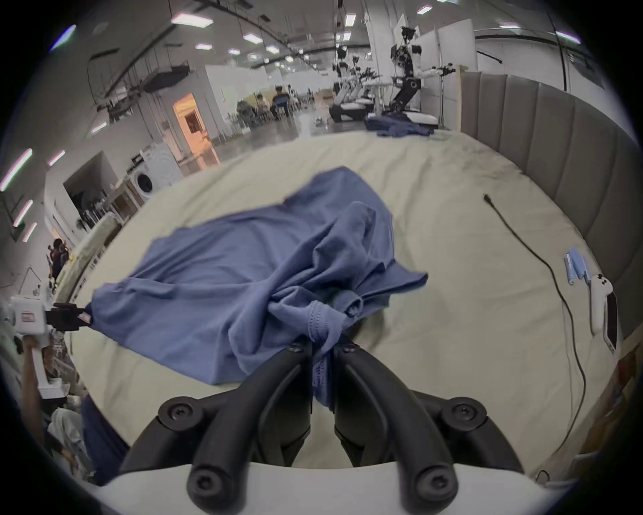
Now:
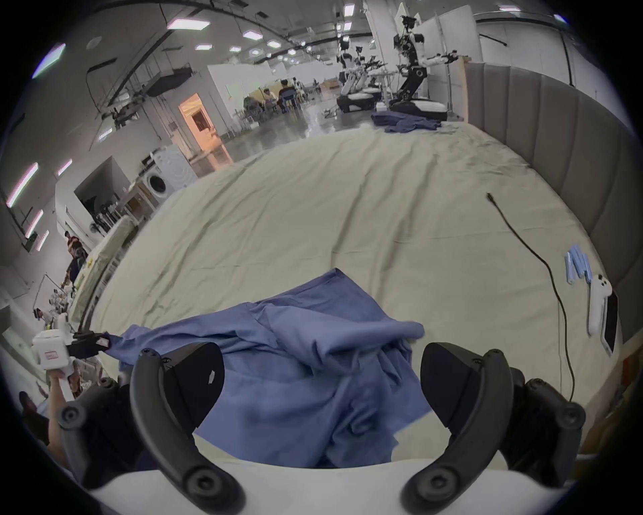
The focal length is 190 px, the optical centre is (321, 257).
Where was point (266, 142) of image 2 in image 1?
[255, 148]
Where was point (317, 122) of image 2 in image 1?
[308, 130]
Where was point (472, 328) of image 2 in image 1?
[479, 334]
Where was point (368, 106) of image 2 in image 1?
[360, 116]
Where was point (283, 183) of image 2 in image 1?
[269, 181]
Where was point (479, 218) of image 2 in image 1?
[477, 218]
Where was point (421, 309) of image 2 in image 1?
[422, 315]
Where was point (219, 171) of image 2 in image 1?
[206, 171]
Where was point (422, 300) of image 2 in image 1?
[423, 304]
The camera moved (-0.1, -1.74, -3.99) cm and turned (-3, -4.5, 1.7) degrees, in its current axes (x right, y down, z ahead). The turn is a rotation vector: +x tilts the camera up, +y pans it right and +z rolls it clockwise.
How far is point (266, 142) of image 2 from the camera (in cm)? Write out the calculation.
In image 1: (255, 148)
Lens distortion: too large to triangulate
Estimated depth: about 311.9 cm
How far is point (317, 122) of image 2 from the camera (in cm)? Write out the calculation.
In image 1: (308, 130)
Lens distortion: too large to triangulate
Estimated depth: about 312.4 cm
